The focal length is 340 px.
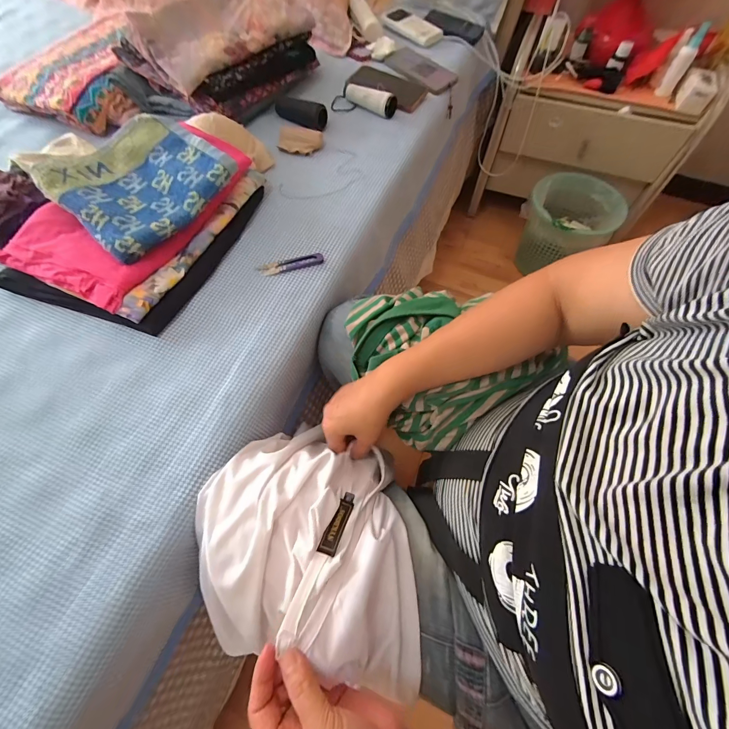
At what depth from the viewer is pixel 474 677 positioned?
0.315 m

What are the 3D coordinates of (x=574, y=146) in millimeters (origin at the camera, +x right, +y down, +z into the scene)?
(585, -607, 948)

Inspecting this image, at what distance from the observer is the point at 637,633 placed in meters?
0.172

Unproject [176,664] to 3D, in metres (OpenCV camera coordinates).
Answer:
(-0.234, 0.372, 0.423)

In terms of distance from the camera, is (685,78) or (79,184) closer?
(79,184)

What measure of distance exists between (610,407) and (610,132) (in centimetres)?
105.3

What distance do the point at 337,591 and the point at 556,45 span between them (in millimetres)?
1353

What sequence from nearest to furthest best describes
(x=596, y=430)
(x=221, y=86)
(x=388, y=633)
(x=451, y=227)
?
1. (x=596, y=430)
2. (x=388, y=633)
3. (x=221, y=86)
4. (x=451, y=227)

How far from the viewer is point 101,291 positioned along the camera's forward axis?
0.433m

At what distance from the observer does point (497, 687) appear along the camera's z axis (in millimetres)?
317

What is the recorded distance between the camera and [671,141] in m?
0.869

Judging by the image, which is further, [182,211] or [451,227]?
[451,227]

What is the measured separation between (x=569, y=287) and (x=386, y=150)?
1.604 feet

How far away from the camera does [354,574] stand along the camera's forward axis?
0.314m

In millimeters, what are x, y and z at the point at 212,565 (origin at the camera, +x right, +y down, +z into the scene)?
(-153, 202, 342)

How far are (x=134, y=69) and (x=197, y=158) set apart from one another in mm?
318

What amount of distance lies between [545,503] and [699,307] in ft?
0.531

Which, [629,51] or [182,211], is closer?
[182,211]

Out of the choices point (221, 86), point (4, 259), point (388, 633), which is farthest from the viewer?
point (221, 86)

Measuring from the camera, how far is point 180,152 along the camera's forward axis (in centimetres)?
49.8

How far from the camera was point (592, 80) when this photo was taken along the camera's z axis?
0.880 m

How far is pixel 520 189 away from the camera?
112.5 centimetres

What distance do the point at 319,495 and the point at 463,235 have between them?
3.630 feet
